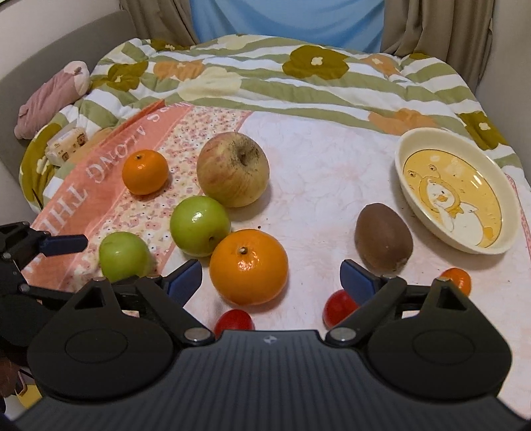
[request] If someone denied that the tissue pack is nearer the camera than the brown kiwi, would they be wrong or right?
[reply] right
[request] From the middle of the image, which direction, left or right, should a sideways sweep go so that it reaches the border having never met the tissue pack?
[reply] right
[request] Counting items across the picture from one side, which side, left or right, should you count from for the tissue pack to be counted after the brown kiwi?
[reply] right
